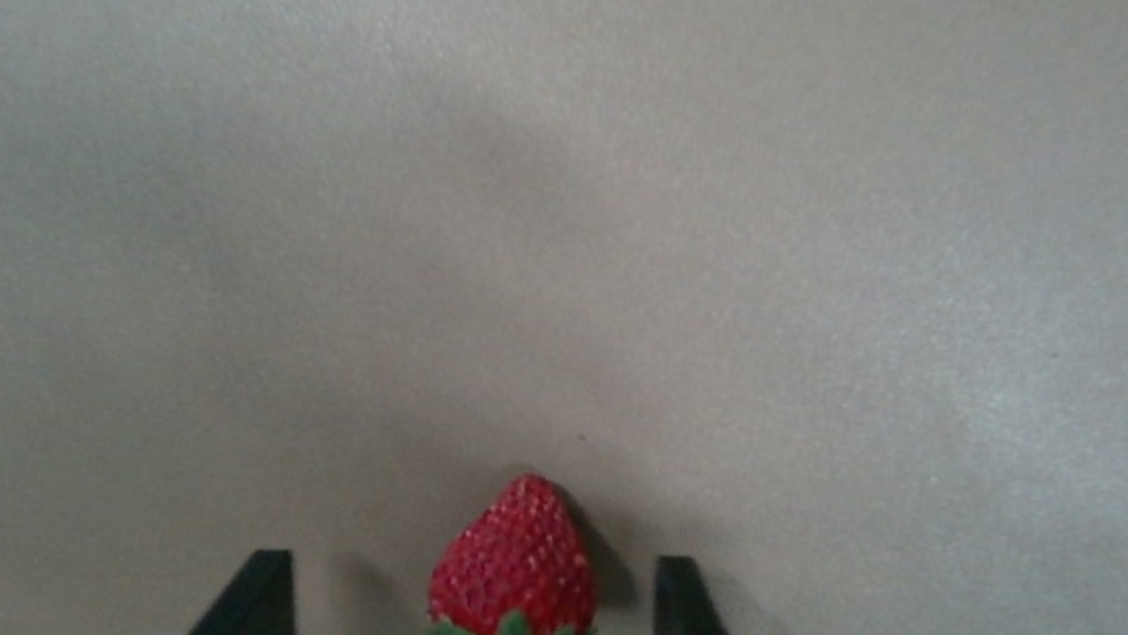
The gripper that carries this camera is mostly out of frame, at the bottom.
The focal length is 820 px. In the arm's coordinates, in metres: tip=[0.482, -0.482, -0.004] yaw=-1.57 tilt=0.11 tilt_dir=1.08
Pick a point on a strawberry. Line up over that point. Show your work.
Strawberry: pixel (511, 585)
Where the gripper would land: (473, 617)
Gap right in the image ≈ 0.011 m
Gap up in the image ≈ 0.015 m
Image right, in the arm's axes = (cos(yaw), sin(yaw)) = (cos(-1.57), sin(-1.57)) = (0.001, -1.000)
Image up, in the arm's axes = (-sin(yaw), cos(yaw)) = (1.000, 0.001)
Move = gap right * image right + gap up * image up = 0.011 * (0.001, -1.000) + 0.015 * (1.000, 0.001) = (0.015, -0.011) m
Goal = tip + move = (0.482, -0.482) + (0.015, -0.011) = (0.497, -0.493) m
Length of the move = sqrt(0.015^2 + (-0.011)^2) = 0.019 m
Lined up before the move (within 0.02 m)? 0.019 < 0.02, so yes
